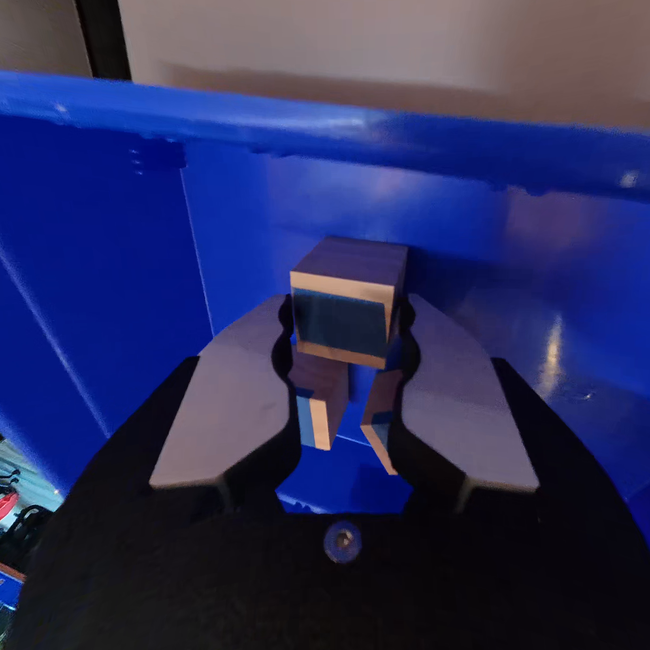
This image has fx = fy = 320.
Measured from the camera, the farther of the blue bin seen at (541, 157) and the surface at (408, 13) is the surface at (408, 13).
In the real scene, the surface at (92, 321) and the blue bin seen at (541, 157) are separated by 0.159 m, point to point.
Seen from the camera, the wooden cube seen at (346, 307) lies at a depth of 0.118 m.
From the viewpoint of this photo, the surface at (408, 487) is 0.201 m away.
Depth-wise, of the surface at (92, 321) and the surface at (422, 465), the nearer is the surface at (422, 465).
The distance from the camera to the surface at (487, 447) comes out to 0.065 m.
